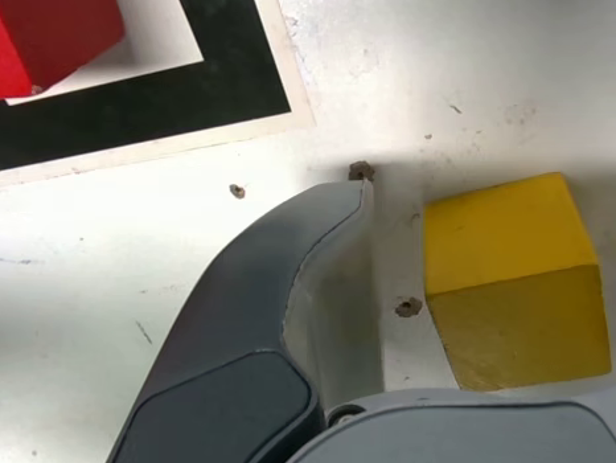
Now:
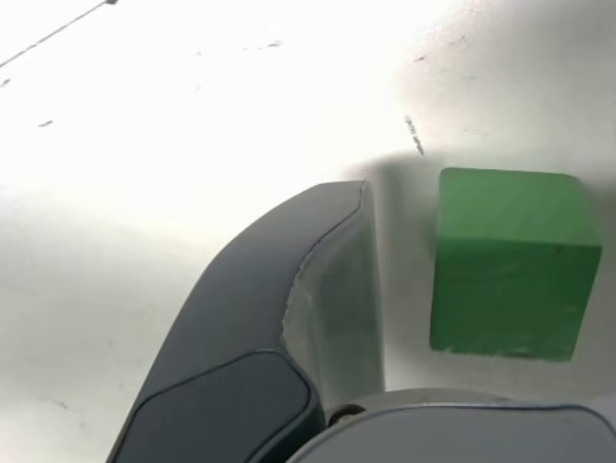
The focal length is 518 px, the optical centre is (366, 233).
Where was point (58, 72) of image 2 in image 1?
out of view
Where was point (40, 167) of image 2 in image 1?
out of view
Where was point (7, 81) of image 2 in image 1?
out of view
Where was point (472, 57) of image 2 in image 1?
[182, 298]
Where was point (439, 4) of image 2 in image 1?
[153, 266]
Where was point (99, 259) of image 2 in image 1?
out of view
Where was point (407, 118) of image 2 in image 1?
[138, 322]
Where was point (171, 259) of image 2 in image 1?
out of view
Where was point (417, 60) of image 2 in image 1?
[140, 292]
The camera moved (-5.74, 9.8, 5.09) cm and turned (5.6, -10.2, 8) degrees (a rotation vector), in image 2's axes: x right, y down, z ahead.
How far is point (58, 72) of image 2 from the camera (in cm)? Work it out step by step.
Match in image 1: out of view, so can't triangulate
Depth by eye ≈ 16.2 cm
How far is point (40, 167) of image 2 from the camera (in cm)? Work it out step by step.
Match in image 1: out of view, so can't triangulate
Depth by eye ≈ 18.3 cm
